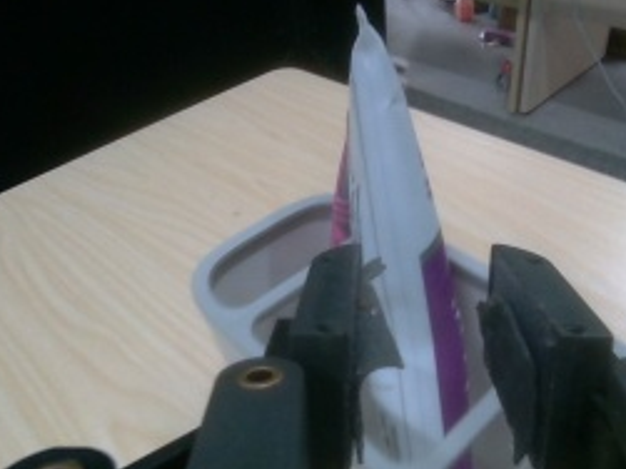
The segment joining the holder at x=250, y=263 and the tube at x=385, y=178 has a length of 0.072 m.
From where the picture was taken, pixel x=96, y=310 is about 0.356 m away.
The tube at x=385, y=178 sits 0.160 m from the camera.
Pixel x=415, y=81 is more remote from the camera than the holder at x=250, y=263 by 1.741 m.
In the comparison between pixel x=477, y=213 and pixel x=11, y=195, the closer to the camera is pixel x=477, y=213.
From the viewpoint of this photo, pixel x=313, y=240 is 0.221 m away.
